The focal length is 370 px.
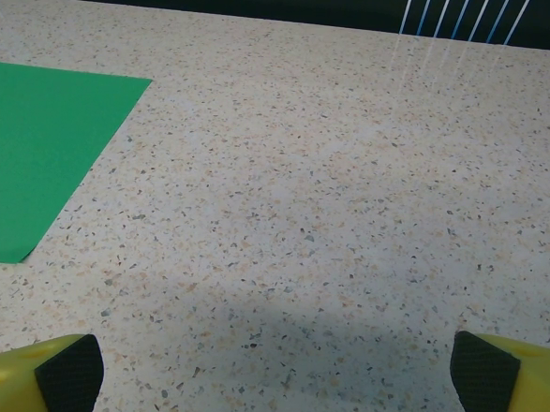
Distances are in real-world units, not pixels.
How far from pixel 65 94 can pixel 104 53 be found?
0.221ft

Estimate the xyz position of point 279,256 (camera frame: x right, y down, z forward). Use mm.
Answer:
(3, 28, 203)

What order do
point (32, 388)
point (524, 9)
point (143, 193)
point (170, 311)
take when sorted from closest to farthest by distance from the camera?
point (32, 388), point (170, 311), point (143, 193), point (524, 9)

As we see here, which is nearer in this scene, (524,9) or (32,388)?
(32,388)

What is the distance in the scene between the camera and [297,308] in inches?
7.20

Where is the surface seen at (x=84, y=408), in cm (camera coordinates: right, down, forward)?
(-4.5, 4.8, 8.5)

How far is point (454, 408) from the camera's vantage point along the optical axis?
154 mm

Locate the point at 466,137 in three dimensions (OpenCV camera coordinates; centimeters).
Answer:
(14.4, -5.2, 27.7)

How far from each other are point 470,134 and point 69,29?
0.388 m

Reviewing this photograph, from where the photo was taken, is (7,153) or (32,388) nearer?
(32,388)

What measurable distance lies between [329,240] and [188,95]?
0.174 meters

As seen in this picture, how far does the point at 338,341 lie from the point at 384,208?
92mm

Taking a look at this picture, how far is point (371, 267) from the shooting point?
0.200 m

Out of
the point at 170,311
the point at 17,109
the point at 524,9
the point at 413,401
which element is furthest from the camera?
the point at 524,9

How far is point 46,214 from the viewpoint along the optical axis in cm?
21.6

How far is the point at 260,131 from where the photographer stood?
0.273 m

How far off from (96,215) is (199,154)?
0.077m

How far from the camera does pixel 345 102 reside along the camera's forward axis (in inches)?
11.83

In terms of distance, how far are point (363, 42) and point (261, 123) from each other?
16.7 centimetres

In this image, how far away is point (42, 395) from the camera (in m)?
0.070

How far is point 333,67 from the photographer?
13.26 inches

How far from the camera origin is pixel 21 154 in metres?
0.249

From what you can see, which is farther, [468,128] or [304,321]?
[468,128]
